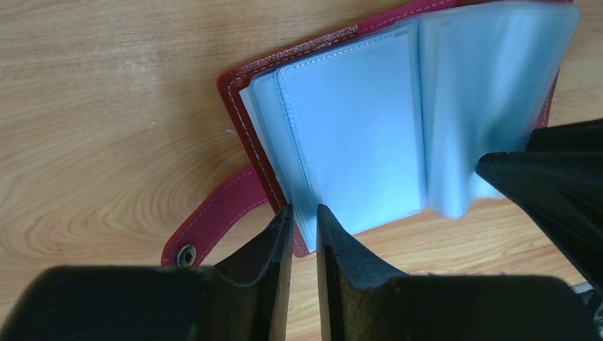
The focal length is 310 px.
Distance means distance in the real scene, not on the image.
Any idea how far point (222, 79) is from point (383, 165)? About 7.9 cm apart.
Point (383, 165) closer than point (153, 140)? (Y/N) N
Estimate how far from the lens point (489, 96) is. The depth is 12.9 cm.
Distance from point (153, 140) to point (484, 94)? 13.7 cm
Tell me how far into the scene point (222, 79) sits, measured from the camera. 11.5 cm.
depth of point (484, 94) Estimated at 12.8 cm.
